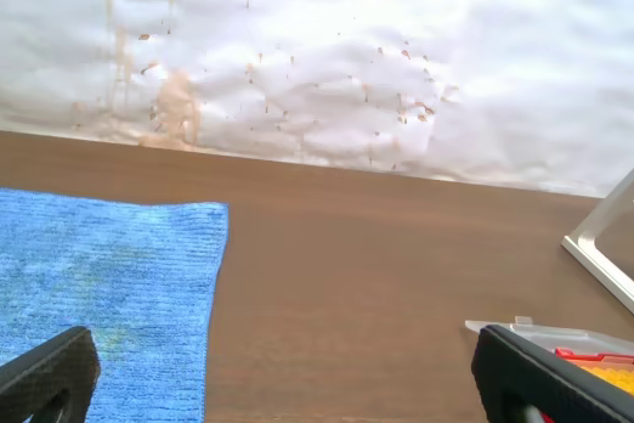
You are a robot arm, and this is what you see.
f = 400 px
Q: Lateral shift needed to align the end effector with the cloth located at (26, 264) in mm?
A: It comes to 239 mm left.
Q: In the approach direction, what's the distance between the fingertips and the cloth in mm?
A: 204 mm.
